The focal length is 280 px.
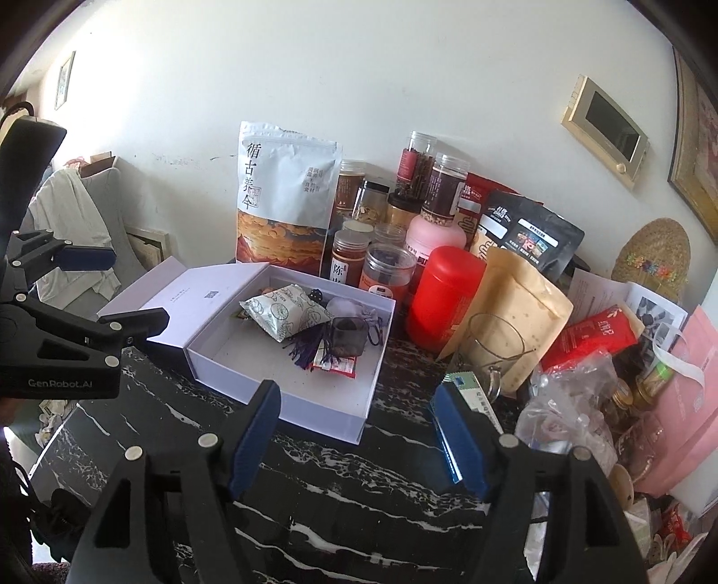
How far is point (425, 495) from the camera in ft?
0.827

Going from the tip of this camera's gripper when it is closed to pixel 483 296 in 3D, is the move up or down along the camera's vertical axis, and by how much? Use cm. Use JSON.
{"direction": "up", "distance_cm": 5.7}

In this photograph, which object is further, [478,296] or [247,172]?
[247,172]

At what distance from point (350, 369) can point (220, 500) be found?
297mm

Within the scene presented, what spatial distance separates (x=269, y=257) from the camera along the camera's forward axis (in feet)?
1.499

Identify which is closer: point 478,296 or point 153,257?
point 478,296

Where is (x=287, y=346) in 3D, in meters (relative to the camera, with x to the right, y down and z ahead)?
(-0.099, 0.052, 0.389)

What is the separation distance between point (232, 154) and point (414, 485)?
0.789 metres

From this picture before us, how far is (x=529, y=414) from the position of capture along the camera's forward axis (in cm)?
25.8

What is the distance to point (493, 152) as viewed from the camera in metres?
0.440

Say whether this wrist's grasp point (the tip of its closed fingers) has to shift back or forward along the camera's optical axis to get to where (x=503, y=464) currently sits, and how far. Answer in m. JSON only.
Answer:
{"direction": "back", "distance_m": 0.065}

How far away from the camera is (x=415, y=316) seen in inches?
17.13

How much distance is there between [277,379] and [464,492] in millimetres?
276

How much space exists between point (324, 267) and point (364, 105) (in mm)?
358

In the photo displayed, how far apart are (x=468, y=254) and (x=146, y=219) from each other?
42.20 inches

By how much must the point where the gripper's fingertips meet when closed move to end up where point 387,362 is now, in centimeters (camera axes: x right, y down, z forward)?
(4.6, 4.1, 28.0)

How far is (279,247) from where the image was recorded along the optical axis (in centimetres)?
44.2

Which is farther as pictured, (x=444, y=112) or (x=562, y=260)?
(x=444, y=112)

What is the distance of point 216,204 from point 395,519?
82.3 cm

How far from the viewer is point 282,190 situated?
1.298 feet

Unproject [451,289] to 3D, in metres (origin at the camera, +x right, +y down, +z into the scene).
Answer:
(0.131, -0.030, 0.367)

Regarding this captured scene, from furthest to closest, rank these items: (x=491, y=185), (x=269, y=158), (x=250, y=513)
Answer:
(x=491, y=185) → (x=269, y=158) → (x=250, y=513)

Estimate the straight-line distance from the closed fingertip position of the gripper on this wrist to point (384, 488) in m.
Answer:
0.204

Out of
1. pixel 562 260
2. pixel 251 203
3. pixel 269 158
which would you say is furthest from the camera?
pixel 251 203

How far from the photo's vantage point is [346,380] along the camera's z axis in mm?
363

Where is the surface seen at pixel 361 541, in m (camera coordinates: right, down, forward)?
(0.004, 0.229, 0.203)

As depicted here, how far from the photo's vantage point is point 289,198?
15.70 inches
